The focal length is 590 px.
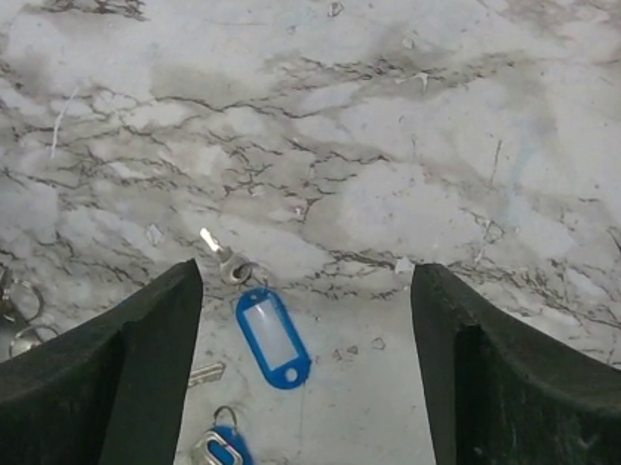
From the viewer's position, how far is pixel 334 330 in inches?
10.64

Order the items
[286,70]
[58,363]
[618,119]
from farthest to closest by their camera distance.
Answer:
[286,70], [618,119], [58,363]

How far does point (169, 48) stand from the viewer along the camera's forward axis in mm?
303

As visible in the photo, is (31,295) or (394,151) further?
(31,295)

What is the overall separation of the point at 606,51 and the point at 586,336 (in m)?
0.133

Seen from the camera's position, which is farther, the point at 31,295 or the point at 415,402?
the point at 31,295

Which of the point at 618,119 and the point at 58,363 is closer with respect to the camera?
the point at 58,363

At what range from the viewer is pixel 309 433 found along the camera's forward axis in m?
0.267

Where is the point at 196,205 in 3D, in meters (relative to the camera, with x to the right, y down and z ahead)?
(-0.056, -0.014, 0.289)

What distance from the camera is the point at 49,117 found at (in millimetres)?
310

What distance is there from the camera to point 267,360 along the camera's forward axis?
0.272 m

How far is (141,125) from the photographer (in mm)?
300

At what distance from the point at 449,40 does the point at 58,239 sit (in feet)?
0.720

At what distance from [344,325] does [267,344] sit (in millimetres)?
37

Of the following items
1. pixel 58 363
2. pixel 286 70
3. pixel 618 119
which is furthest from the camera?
pixel 286 70

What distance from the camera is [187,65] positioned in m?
0.300

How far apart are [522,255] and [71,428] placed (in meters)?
0.224

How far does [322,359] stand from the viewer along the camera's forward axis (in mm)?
270

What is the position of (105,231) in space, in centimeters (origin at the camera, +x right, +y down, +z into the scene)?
(-10.2, -0.1, 29.6)

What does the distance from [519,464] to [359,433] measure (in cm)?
20.2

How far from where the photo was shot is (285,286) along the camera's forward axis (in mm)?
277

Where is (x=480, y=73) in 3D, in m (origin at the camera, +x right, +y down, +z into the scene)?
(0.082, -0.076, 0.273)

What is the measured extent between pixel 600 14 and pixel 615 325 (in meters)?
0.145
